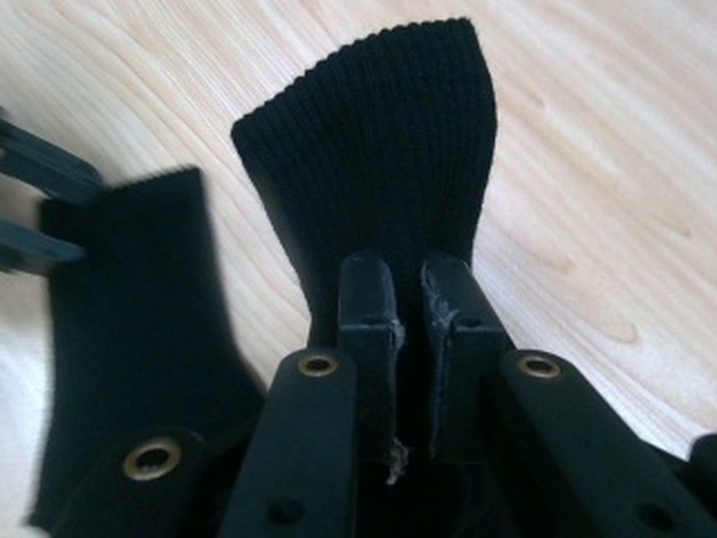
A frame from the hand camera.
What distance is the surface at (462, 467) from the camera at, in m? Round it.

0.09 m

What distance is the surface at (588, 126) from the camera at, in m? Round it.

0.26 m

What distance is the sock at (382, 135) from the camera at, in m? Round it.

0.10 m

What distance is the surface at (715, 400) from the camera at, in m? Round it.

0.21 m

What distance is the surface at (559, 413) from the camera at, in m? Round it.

0.06 m

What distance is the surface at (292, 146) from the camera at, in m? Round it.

0.11 m

